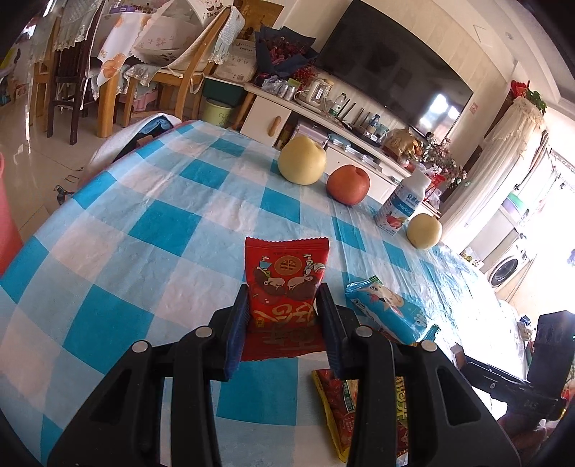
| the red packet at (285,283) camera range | 11.2 cm. |
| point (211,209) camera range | 22.8 cm. |
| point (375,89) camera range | 125.2 cm. |
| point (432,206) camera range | 152.2 cm. |
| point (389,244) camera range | 36.7 cm. |
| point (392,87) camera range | 121.2 cm. |
